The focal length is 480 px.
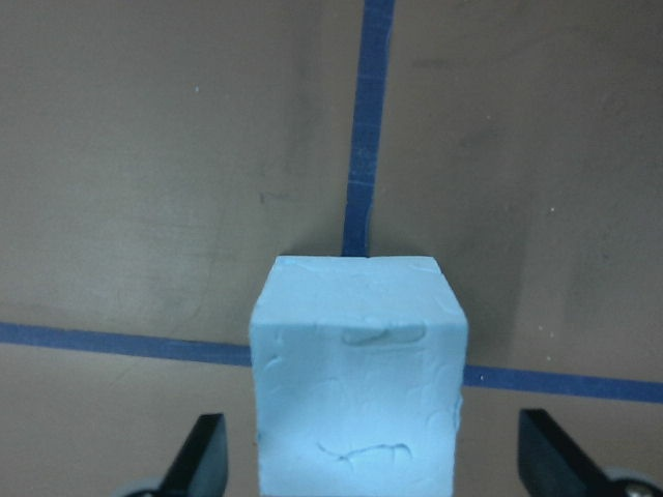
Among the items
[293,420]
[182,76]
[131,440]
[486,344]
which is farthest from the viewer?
[131,440]

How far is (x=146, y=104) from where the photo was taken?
172 millimetres

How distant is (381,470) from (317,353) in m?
0.043

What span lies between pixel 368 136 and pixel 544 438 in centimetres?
11.0

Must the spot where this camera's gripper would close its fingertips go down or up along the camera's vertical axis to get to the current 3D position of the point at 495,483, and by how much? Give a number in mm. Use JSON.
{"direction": "down", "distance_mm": 48}

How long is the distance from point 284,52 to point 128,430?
175 mm

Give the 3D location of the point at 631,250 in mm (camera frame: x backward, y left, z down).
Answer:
(-181, -112, 1)

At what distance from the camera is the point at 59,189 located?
7.22 inches

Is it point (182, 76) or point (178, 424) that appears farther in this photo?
point (178, 424)

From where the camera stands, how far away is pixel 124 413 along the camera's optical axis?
0.214 m

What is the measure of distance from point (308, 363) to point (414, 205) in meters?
0.076

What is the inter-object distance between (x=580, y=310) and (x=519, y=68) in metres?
0.096

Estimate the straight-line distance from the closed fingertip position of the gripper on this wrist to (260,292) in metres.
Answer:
0.066

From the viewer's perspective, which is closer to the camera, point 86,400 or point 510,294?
point 510,294

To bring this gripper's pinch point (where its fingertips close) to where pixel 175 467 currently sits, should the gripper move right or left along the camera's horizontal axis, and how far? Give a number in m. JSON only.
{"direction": "left", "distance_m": 0.050}

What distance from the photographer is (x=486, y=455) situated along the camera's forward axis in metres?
0.213

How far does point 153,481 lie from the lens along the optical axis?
22.5cm

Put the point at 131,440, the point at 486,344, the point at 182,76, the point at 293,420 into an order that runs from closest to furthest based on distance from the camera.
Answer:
the point at 293,420, the point at 182,76, the point at 486,344, the point at 131,440

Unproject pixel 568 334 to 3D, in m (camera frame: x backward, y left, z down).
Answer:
(-0.193, -0.094, 0.035)

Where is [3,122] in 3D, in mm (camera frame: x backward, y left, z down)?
(-176, 122, -46)

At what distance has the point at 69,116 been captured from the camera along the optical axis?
0.175m

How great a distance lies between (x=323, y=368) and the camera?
0.440 ft

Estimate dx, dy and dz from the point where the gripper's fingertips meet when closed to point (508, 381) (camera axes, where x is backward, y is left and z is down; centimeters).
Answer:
(-4.1, -6.1, -0.2)

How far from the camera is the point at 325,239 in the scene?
0.185 m

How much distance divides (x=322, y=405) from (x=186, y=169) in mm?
99

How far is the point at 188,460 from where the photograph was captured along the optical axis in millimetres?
118
